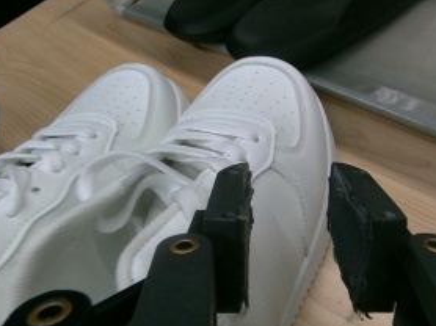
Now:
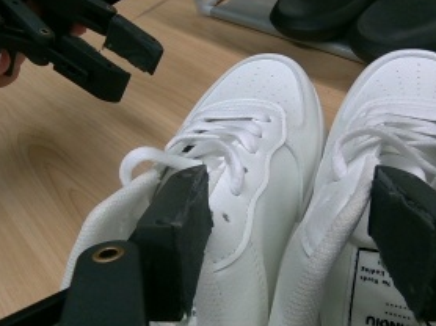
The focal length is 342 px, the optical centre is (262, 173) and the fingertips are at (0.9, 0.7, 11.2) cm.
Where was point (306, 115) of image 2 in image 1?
[148, 126]
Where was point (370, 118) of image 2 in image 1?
[169, 135]
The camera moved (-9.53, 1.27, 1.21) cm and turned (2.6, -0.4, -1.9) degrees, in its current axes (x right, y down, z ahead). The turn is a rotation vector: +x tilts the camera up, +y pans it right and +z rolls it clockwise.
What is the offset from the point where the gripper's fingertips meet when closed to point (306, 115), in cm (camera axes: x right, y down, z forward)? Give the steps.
In image 1: (148, 126)
Lens distortion: small
Without the rotation = (148, 126) rotated by (-2.6, 0.4, 1.9) degrees = (153, 138)
Parallax in x = 153 − 306 = -153 px
Pixels from centre = 153 − 262 = -109 px
Depth = (focal length × move right − pixels from centre × move ahead) / parallax = (342 × (-9.53) − (-109) × 1.21) / (-153) = (-3259.26 − (-131.89)) / (-153) = -3127.37 / (-153) = 20.4 cm
Right of the camera = (x − centre x) × depth / focal length = (306 − 262) × 20.4 / 342 = 2.6 cm
Down from the camera = (y − centre y) × depth / focal length = (115 − 173) × 20.4 / 342 = -3.5 cm
Offset = (right, down, depth) − fingertips = (2.6, -3.5, 20.4) − (0.9, 0.7, 11.2) = (1.7, -4.2, 9.2) cm
Between the fingers? no
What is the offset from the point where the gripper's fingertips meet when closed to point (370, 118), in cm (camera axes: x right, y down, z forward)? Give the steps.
In image 1: (169, 135)
Lens distortion: small
Without the rotation = (169, 135) rotated by (-2.6, 0.4, 1.9) degrees = (173, 148)
Parallax in x = 173 − 370 = -197 px
Pixels from centre = 173 − 262 = -89 px
Depth = (focal length × move right − pixels from centre × move ahead) / parallax = (342 × (-9.53) − (-89) × 1.21) / (-197) = (-3259.26 − (-107.69)) / (-197) = -3151.57 / (-197) = 16.0 cm
Right of the camera = (x − centre x) × depth / focal length = (370 − 262) × 16.0 / 342 = 5.1 cm
Down from the camera = (y − centre y) × depth / focal length = (118 − 173) × 16.0 / 342 = -2.6 cm
Offset = (right, down, depth) − fingertips = (5.1, -2.6, 16.0) − (0.9, 0.7, 11.2) = (4.2, -3.3, 4.8) cm
Between the fingers? no
